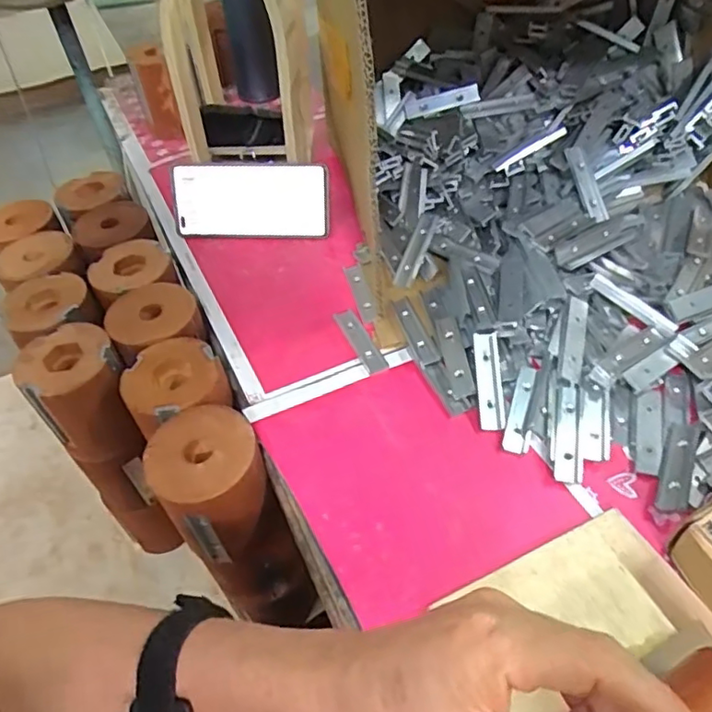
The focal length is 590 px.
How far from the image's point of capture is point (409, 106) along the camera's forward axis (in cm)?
65.8

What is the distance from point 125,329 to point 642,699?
1.465 ft

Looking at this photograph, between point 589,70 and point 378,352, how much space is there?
0.394 metres

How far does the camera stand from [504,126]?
2.101 feet

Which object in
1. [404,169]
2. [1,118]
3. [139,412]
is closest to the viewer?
[139,412]

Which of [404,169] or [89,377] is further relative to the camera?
[404,169]

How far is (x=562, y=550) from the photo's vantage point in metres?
0.382

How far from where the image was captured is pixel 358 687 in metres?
0.237

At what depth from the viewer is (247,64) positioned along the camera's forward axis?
2.832ft

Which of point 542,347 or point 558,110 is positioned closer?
point 542,347

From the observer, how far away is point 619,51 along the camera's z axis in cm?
64.4

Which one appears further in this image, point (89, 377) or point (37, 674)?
point (89, 377)

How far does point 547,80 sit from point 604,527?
466 mm

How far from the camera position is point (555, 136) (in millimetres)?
618

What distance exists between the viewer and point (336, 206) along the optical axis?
68.2cm

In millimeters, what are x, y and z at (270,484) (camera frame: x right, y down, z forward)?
(-65, 98, 453)

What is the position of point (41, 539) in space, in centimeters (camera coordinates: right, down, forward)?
(-38.2, 22.2, 71.9)

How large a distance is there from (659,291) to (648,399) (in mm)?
112

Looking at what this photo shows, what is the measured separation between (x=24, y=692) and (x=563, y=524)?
322 millimetres

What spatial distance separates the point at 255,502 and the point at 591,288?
328 mm

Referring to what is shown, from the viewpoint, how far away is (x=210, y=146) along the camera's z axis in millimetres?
691

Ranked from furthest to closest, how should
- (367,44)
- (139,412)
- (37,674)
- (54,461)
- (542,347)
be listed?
(54,461), (542,347), (139,412), (367,44), (37,674)

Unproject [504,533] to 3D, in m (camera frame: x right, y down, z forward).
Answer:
(0.097, 0.117, 0.394)
